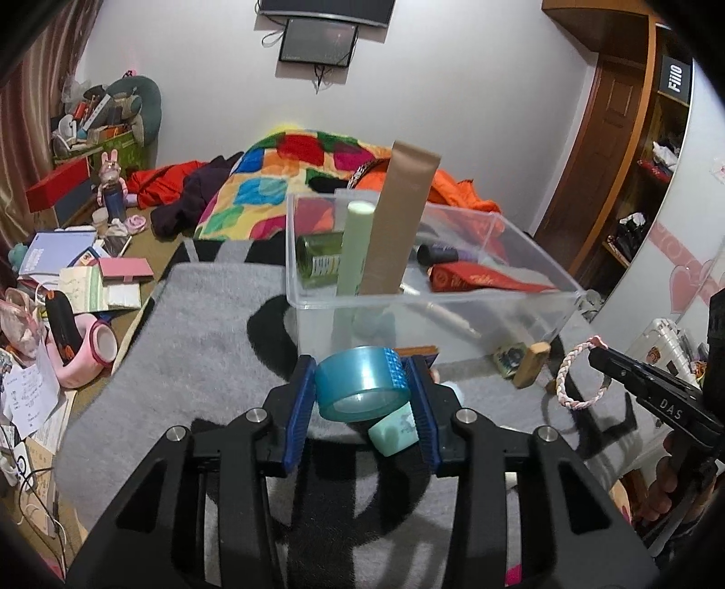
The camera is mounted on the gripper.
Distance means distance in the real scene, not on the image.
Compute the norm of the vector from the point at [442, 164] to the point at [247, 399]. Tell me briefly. 198.0 centimeters
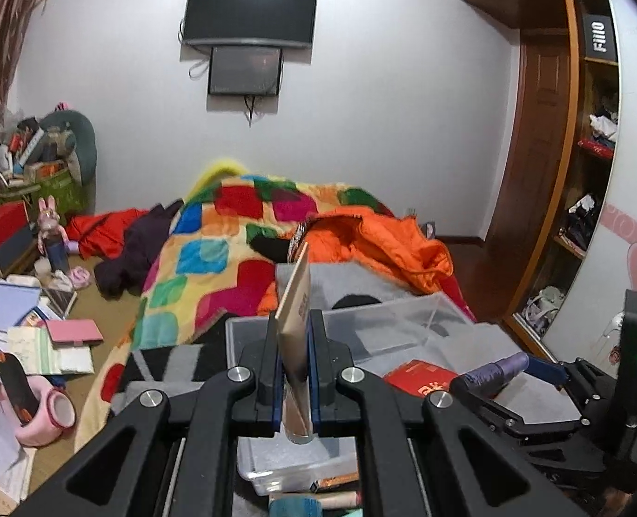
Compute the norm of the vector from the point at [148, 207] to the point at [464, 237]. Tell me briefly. 253.7 centimeters
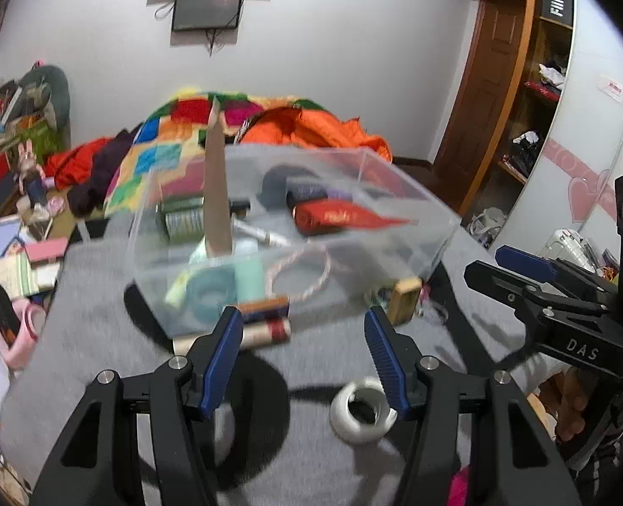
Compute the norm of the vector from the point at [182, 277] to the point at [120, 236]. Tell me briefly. 18.3 centimeters
